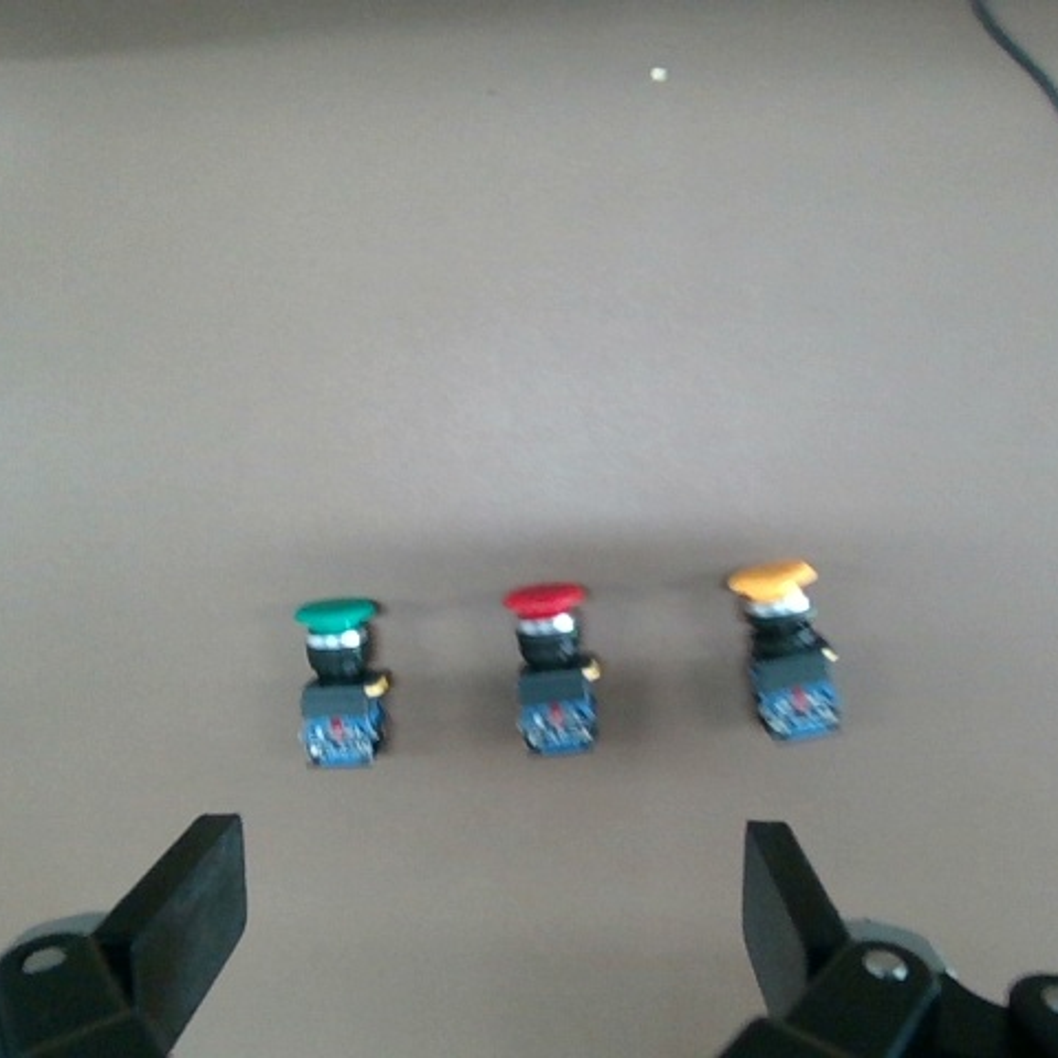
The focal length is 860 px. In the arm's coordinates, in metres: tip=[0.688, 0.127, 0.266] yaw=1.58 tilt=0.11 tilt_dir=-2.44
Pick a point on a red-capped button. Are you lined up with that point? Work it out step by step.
Red-capped button: at (536, 600)
Where the gripper would land: (567, 642)
Error right in the image ≈ -0.014 m
Error up in the image ≈ 0.020 m
Image right, in the arm's axes = (cos(yaw), sin(yaw)) = (cos(1.58), sin(1.58)) = (-0.009, 1.000)
Image up, in the arm's axes = (-sin(yaw), cos(yaw)) = (-1.000, -0.009)
Move = error right · image right + error up · image up = -0.014 · (-0.009, 1.000) + 0.020 · (-1.000, -0.009) = (-0.020, -0.014) m
Target = tip + move = (0.688, 0.127) + (-0.020, -0.014) = (0.668, 0.113) m
Distance to move = √((-0.020)² + (-0.014)²) = 0.024 m
Lined up (within 0.02 m)? 0.024 ≥ 0.02, so no
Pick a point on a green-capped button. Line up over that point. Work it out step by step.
Green-capped button: at (325, 616)
Where the gripper would land: (567, 642)
Error right in the image ≈ -0.115 m
Error up in the image ≈ 0.013 m
Image right, in the arm's axes = (cos(yaw), sin(yaw)) = (cos(1.58), sin(1.58)) = (-0.009, 1.000)
Image up, in the arm's axes = (-sin(yaw), cos(yaw)) = (-1.000, -0.009)
Move = error right · image right + error up · image up = -0.115 · (-0.009, 1.000) + 0.013 · (-1.000, -0.009) = (-0.012, -0.115) m
Target = tip + move = (0.688, 0.127) + (-0.012, -0.115) = (0.676, 0.012) m
Distance to move = √((-0.012)² + (-0.115)²) = 0.116 m
Lined up before moving (within 0.02 m)? 0.116 ≥ 0.02, so no
